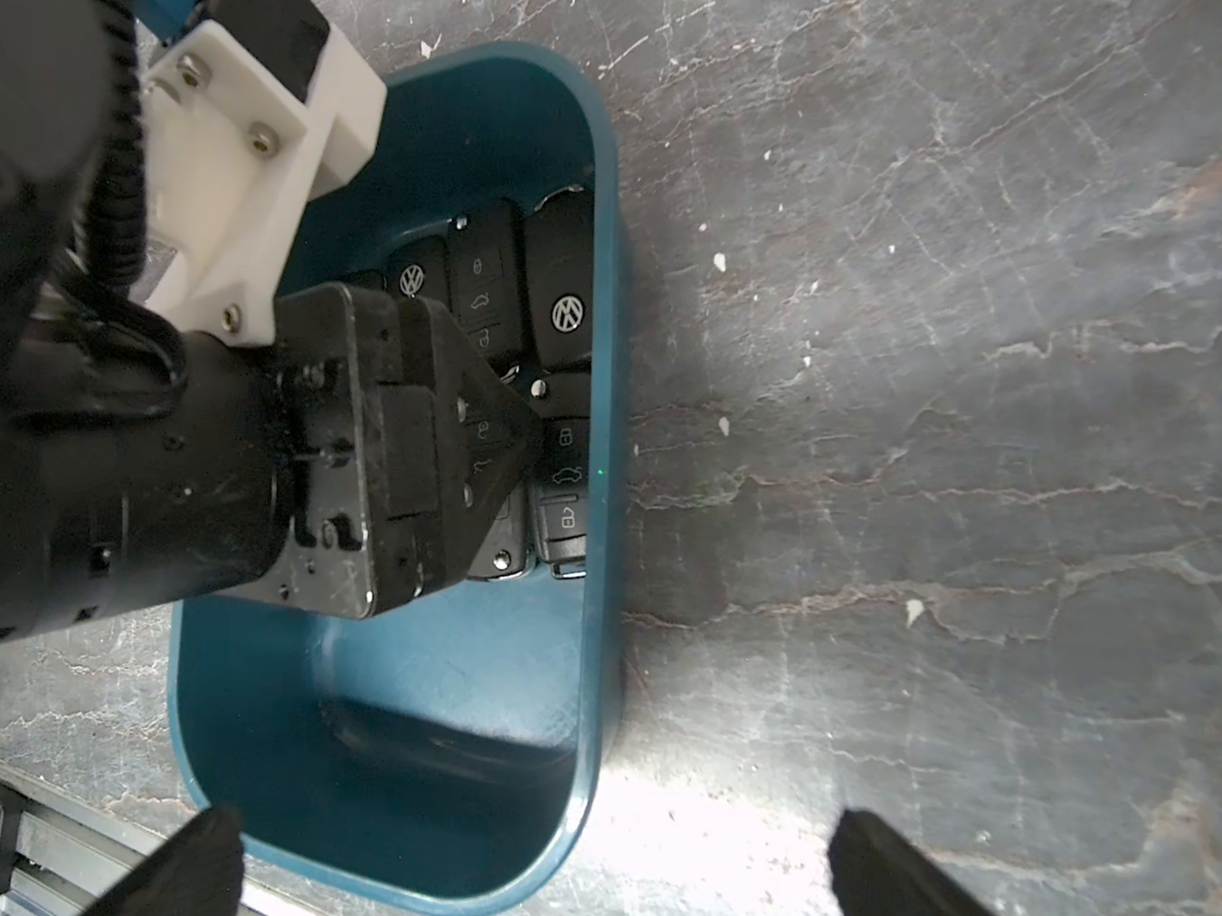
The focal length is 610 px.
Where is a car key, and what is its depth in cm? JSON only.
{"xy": [562, 222], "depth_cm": 22.7}
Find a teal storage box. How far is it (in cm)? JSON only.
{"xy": [399, 742], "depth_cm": 25.0}
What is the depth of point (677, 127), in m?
0.233
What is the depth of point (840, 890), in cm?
9.5
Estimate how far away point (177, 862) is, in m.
0.079
